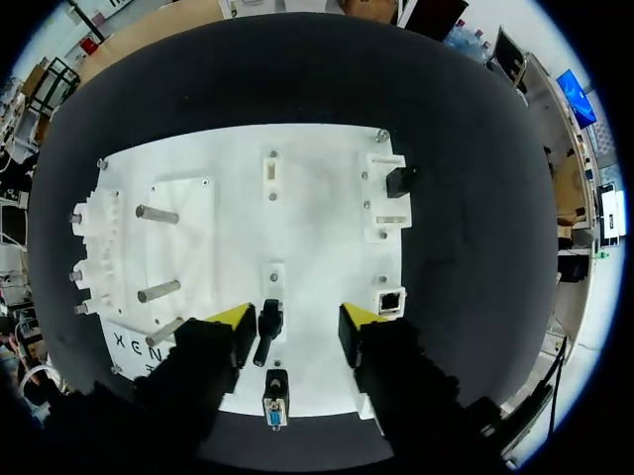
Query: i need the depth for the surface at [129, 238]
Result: Approximately 14 cm
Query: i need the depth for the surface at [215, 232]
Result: Approximately 14 cm
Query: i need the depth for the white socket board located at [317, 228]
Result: Approximately 14 cm
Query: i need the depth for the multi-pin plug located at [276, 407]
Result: Approximately 9 cm
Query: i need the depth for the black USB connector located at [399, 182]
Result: Approximately 10 cm
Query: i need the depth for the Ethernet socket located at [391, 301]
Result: Approximately 13 cm
